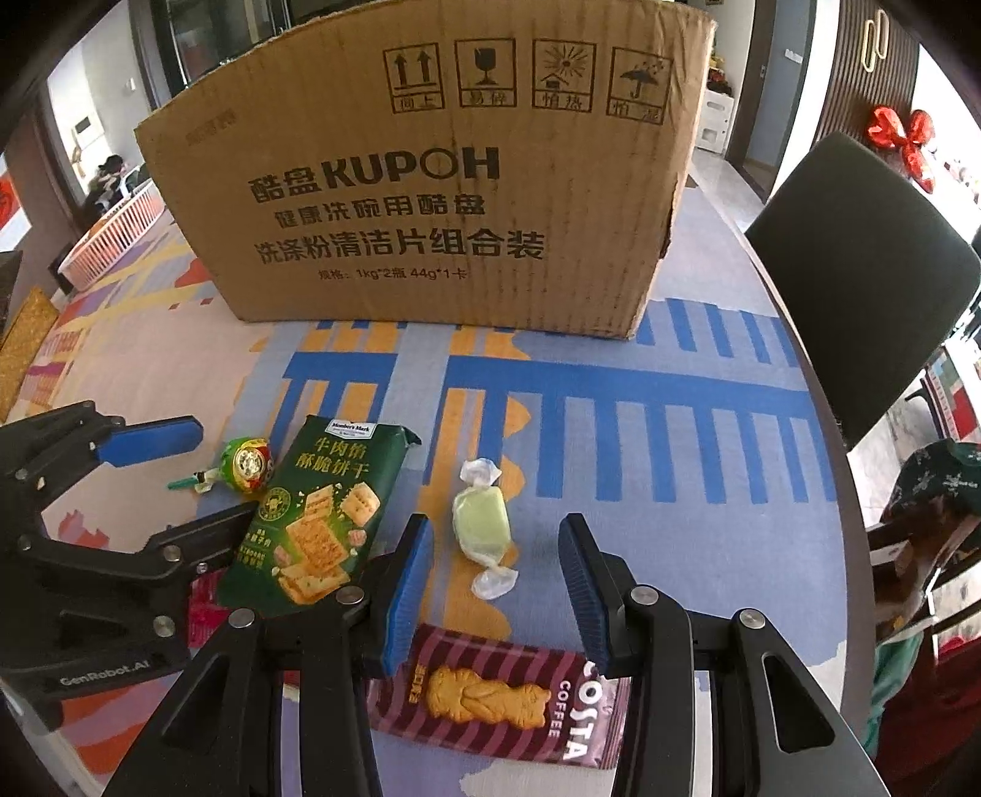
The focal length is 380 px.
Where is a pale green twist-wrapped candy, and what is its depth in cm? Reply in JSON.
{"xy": [482, 526], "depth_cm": 12.2}
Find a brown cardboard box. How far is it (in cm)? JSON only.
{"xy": [458, 162], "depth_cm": 10.1}
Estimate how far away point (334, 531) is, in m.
0.108
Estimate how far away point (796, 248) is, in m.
0.419
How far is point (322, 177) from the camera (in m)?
0.106
